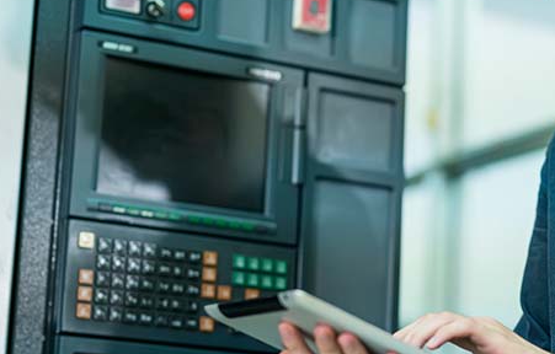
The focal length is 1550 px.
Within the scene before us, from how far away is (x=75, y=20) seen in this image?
211 centimetres

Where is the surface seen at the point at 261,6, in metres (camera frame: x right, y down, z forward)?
(-0.02, -0.25, 2.25)

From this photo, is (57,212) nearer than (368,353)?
No

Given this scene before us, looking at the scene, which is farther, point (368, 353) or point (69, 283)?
point (69, 283)

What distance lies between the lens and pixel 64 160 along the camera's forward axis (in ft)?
6.77

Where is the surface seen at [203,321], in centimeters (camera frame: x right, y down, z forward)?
(-10, 19, 212)

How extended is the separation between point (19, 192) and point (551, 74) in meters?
3.28

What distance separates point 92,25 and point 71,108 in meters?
0.12

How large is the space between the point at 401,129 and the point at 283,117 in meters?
0.20

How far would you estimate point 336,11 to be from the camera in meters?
2.30

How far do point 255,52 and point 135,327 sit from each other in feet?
1.42

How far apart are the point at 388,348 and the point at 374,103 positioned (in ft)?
3.34

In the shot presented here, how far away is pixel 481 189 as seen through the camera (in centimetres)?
544

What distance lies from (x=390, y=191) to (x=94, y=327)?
0.52 metres

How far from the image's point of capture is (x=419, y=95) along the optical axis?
5.80m

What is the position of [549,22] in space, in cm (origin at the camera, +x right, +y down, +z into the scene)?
(91, -52, 514)

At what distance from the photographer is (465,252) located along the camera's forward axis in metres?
5.51

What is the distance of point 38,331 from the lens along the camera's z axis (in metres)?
2.03

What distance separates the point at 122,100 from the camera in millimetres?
2123

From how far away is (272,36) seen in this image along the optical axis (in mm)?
2248
